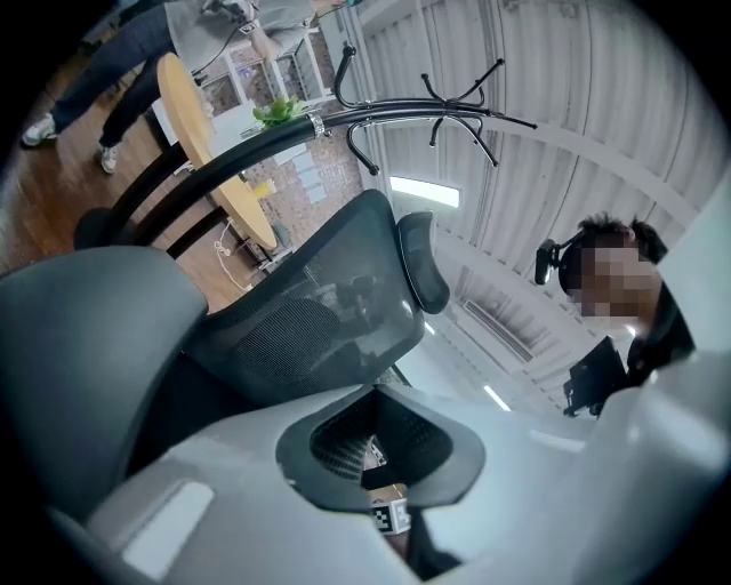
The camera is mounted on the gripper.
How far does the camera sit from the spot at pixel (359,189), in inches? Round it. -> That's 102 in.
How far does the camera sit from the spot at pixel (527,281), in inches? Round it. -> I'd estimate 62 in.
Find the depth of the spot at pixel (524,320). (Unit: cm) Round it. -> The spot at pixel (524,320) sits about 183 cm away.
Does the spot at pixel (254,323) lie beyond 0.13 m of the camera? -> Yes
